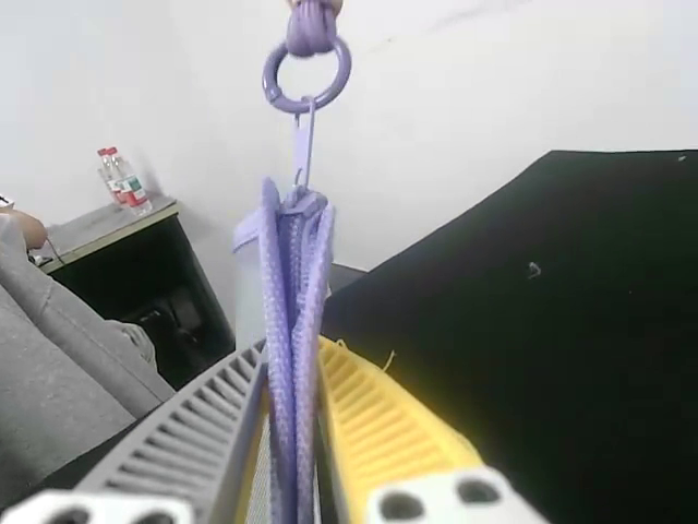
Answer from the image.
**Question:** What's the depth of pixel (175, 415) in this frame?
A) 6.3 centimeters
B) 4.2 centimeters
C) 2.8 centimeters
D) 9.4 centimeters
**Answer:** D

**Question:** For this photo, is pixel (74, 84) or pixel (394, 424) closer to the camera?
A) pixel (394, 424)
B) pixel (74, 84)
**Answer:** A

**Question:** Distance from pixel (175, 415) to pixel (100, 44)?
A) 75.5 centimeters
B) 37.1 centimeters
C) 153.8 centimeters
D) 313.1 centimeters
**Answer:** C

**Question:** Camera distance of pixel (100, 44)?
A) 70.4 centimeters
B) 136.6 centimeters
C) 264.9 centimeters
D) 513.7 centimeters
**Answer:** B

